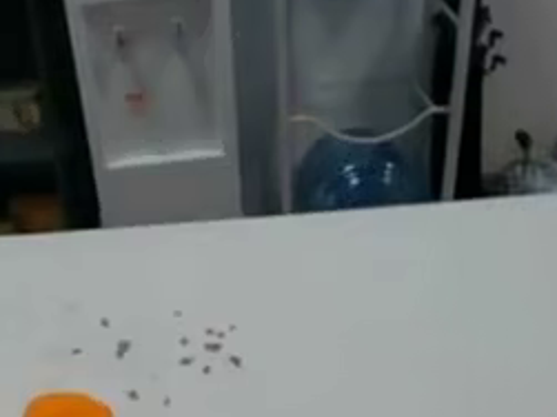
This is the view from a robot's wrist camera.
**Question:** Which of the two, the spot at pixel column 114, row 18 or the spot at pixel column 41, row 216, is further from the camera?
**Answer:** the spot at pixel column 41, row 216

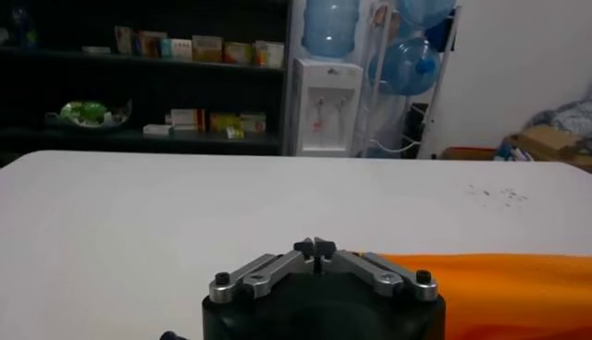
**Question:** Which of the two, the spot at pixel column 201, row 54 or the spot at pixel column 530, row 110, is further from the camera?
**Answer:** the spot at pixel column 530, row 110

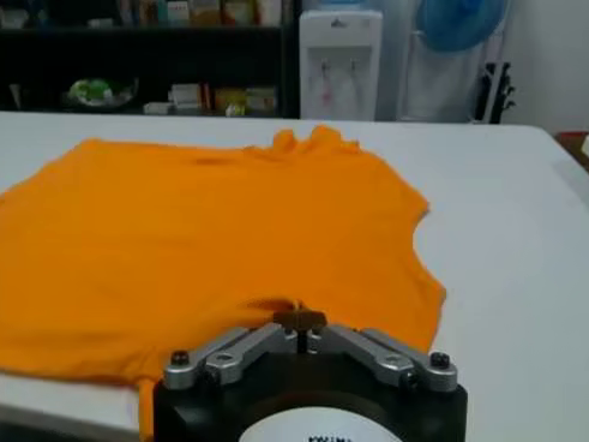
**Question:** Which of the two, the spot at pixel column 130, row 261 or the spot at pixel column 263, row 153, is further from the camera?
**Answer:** the spot at pixel column 263, row 153

